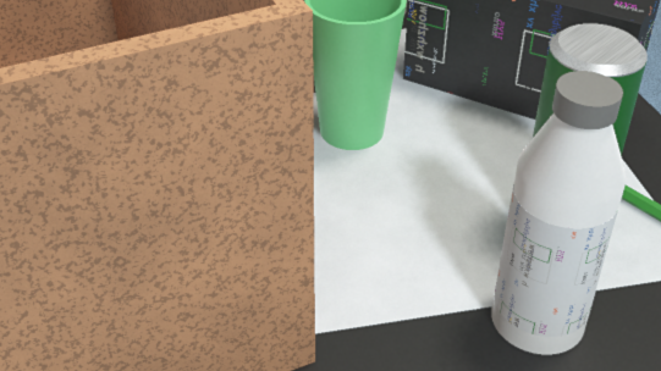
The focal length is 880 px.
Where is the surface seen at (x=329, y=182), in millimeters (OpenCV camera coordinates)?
(-1, -2, 610)

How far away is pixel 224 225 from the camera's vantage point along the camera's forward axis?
399mm

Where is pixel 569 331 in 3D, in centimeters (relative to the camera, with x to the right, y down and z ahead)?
(13.1, 8.0, 48.8)

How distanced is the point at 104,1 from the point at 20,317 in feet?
1.290

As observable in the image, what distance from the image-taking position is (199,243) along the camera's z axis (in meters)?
0.399

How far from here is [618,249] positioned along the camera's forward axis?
1.842 ft

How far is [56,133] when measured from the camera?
0.331m

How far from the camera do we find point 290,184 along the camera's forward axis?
1.319ft

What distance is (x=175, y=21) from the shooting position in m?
0.524

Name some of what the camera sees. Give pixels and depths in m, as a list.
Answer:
- bottle (561, 217): 0.433 m
- box (507, 20): 0.629 m
- cup (354, 56): 0.577 m

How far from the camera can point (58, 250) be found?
0.365 meters

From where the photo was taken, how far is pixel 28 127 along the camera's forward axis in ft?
1.063
